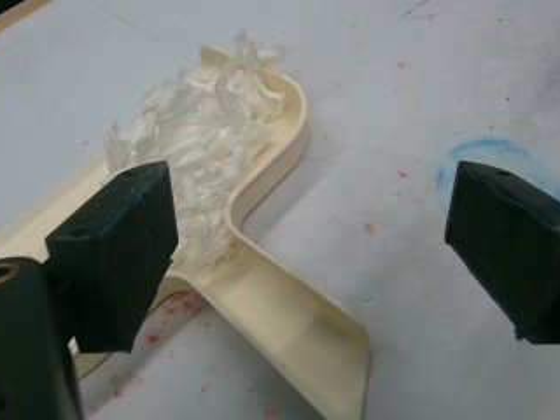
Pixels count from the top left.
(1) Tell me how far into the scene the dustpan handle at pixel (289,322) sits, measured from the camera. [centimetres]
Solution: Maybe 13.8 centimetres.
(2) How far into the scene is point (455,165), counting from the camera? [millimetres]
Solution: It's about 157 millimetres away.
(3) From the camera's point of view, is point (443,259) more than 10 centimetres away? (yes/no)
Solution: yes
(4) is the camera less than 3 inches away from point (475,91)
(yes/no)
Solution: no
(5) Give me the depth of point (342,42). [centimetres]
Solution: 21.9 centimetres from the camera.
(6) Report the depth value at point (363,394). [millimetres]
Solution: It's about 119 millimetres away.
